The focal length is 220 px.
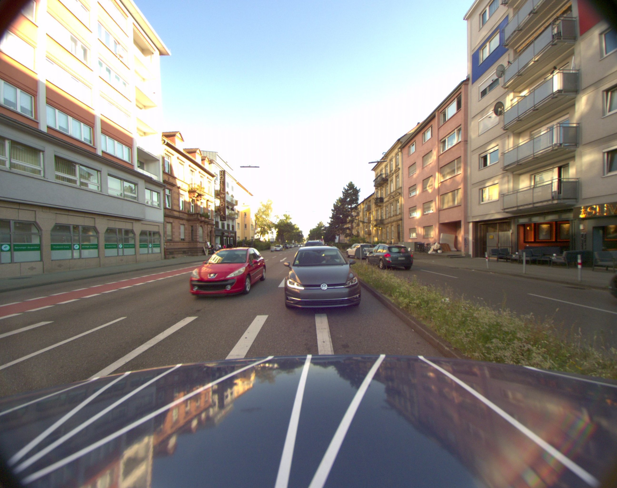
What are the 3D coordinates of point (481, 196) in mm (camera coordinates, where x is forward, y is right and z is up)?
(17770, 14118, 4097)

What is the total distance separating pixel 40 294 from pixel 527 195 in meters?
25.0

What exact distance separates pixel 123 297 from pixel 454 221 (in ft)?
80.5

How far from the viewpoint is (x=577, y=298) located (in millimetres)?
6509

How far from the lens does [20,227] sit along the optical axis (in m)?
12.1

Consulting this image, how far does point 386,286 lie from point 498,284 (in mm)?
5856

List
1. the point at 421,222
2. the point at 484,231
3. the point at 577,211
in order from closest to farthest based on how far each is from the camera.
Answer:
the point at 577,211 → the point at 484,231 → the point at 421,222

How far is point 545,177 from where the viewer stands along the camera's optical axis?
1366 centimetres

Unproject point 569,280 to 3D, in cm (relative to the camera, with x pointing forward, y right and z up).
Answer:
(881, 1055, -137)

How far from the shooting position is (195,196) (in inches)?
1128

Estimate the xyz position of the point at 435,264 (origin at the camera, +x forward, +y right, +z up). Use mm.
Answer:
(16284, 9416, -1350)

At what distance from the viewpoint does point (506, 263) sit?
1453 cm

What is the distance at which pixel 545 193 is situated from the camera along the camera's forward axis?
12.0m

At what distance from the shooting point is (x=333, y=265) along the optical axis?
254 inches

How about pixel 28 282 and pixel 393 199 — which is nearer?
pixel 28 282

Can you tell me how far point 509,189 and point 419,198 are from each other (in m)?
12.8

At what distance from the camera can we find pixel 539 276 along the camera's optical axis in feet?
32.7

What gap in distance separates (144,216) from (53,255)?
758 centimetres

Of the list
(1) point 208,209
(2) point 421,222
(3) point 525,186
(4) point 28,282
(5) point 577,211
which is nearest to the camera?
(4) point 28,282

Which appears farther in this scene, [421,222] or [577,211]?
[421,222]

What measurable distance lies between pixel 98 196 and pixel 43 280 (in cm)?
722

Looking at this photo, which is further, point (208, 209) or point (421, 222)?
point (208, 209)

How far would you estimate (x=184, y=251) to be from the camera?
27408 millimetres
